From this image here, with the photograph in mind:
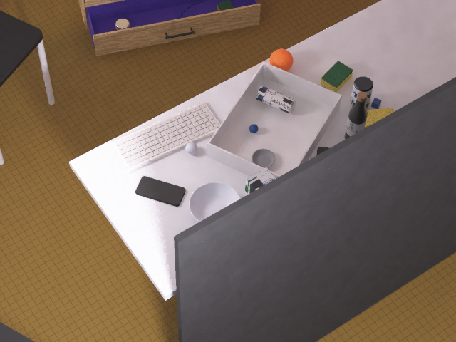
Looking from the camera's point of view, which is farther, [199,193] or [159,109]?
[159,109]

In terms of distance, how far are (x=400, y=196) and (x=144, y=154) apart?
2.802 feet

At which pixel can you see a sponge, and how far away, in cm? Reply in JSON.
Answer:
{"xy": [336, 76], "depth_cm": 353.2}

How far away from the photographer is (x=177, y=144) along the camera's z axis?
11.098 feet

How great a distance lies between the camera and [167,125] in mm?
3429

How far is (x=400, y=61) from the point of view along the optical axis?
142.74 inches

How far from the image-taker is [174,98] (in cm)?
460.0

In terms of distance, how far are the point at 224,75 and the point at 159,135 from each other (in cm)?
133.6

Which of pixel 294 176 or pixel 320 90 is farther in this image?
pixel 320 90

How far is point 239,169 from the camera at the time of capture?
3341 millimetres

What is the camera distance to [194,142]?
134.08 inches

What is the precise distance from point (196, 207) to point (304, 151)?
1.406 feet

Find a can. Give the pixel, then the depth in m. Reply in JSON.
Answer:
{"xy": [363, 87], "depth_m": 3.400}

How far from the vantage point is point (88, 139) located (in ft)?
14.646

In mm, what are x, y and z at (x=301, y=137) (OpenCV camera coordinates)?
(249, -114, 3427)

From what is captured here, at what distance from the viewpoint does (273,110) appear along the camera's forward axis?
3487mm

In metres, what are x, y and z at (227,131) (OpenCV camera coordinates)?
(-0.001, -0.134, 3.434)

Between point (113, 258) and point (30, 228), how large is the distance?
14.93 inches
